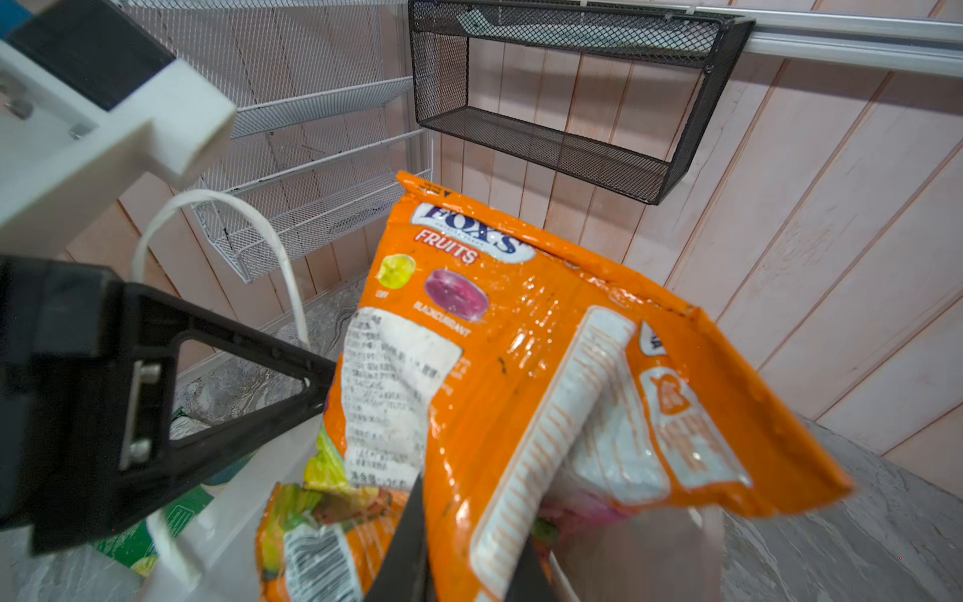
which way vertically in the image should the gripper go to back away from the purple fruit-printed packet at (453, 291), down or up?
Down
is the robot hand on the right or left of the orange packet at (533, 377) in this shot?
Left
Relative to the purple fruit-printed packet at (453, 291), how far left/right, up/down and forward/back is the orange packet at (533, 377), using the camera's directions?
Right: 20 millimeters, down: 19 millimeters, back: 18 millimeters
